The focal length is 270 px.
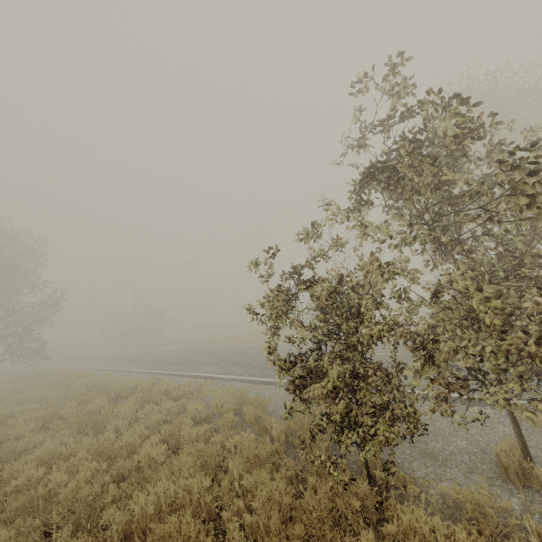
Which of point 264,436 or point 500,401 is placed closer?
point 500,401

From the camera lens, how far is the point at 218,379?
1220 cm

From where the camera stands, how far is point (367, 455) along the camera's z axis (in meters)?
3.42

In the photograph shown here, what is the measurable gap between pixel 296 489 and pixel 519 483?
3.12m

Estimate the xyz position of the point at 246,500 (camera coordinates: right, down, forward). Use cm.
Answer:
(-39, 359, 424)

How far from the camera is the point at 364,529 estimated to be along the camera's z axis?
142 inches

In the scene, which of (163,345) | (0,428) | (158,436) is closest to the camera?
(158,436)

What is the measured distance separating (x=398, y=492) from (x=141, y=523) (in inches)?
148

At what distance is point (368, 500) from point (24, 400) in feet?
53.2

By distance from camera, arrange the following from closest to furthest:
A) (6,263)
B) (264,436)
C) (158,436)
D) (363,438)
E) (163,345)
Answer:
(363,438), (264,436), (158,436), (6,263), (163,345)

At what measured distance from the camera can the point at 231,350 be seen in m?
19.7

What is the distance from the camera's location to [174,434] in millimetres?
6711

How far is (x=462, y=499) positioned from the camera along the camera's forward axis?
3.14m

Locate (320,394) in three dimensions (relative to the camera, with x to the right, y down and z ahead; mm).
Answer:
(701, 1742, 3832)

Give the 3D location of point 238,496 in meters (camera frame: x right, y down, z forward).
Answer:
(-0.56, 3.86, 4.64)

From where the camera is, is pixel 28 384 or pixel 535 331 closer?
pixel 535 331

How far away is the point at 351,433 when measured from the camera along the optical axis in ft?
11.6

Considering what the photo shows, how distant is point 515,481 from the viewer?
358cm

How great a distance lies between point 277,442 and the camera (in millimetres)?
5207

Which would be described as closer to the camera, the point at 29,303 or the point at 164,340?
the point at 29,303
